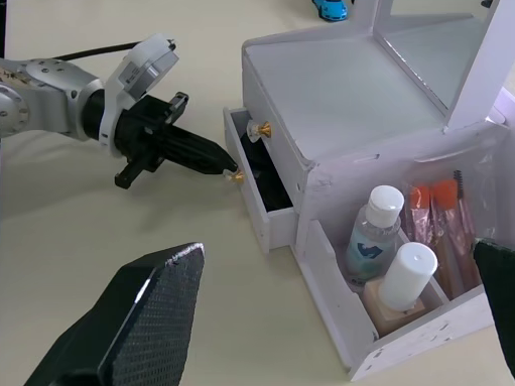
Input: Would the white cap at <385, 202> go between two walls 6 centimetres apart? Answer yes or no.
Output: Yes
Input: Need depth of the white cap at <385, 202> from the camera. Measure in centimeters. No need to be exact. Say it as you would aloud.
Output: Twenty-eight centimetres
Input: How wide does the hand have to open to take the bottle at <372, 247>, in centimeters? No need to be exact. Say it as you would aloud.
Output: Three centimetres
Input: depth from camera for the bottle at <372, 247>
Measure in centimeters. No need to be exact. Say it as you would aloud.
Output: Thirty centimetres
